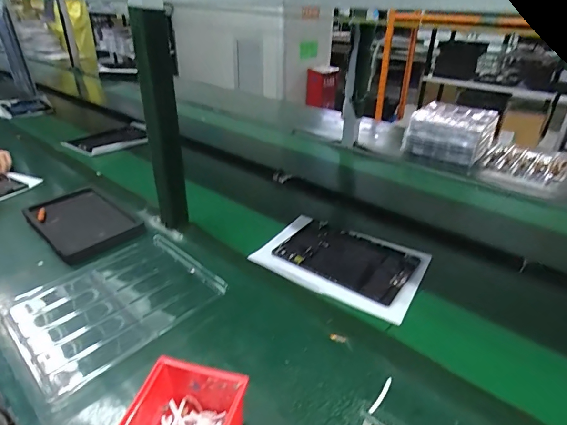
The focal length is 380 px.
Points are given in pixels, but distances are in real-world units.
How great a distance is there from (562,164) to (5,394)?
1523 mm

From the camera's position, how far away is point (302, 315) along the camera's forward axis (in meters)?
0.574

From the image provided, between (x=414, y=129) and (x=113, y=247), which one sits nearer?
(x=113, y=247)

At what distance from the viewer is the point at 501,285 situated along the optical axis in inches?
30.13

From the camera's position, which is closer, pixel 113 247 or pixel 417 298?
pixel 417 298

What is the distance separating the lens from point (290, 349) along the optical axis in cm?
51.8

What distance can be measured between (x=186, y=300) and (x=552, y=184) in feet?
3.673

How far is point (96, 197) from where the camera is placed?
90.6cm

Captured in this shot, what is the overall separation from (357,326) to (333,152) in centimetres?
94.1

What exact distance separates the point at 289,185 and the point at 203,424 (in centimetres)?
67.5

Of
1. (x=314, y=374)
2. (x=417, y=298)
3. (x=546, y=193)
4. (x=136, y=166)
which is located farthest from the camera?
(x=136, y=166)

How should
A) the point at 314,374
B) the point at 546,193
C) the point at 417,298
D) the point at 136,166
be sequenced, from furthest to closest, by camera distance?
the point at 136,166 > the point at 546,193 > the point at 417,298 > the point at 314,374

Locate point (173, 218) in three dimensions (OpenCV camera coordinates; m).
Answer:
(-0.233, 0.013, 0.796)

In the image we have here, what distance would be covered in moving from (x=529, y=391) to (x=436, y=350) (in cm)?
11.3

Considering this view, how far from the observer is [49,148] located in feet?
4.087

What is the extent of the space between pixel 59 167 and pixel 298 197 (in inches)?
32.09

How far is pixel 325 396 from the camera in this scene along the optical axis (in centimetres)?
46.0

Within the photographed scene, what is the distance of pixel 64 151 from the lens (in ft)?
4.011

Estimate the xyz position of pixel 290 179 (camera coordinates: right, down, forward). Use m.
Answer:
(0.020, -0.088, 1.008)

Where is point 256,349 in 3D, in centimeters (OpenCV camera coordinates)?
(-3.7, 18.9, 51.9)

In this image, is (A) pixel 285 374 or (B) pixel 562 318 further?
(B) pixel 562 318

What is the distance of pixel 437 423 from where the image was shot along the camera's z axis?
16.92 inches

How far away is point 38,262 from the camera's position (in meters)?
0.698
